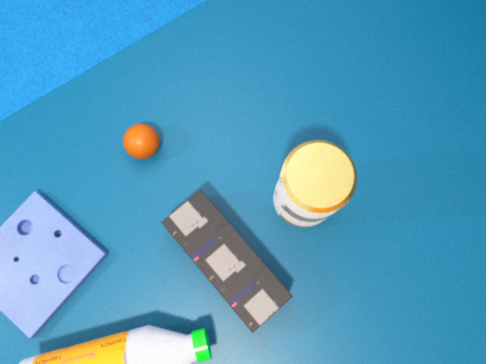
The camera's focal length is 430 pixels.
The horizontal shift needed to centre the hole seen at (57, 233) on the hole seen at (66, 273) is 4.5 centimeters.
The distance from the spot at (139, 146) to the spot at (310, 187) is 20.1 centimeters.
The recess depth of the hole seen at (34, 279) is 0.7 centimeters.
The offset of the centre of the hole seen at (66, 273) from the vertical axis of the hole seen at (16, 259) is 5.8 centimeters.
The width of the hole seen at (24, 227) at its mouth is 1.7 centimeters.
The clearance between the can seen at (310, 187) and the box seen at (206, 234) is 4.9 centimeters.
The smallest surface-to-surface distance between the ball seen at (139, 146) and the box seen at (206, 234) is 7.2 centimeters.
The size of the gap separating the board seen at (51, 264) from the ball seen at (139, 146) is 9.8 centimeters.
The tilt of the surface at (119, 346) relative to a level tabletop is 42 degrees.
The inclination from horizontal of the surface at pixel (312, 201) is 0 degrees.
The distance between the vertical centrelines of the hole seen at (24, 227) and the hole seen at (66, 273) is 7.1 centimeters.
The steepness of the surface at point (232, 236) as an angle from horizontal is 0 degrees.
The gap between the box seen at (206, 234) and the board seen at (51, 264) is 7.2 centimeters.
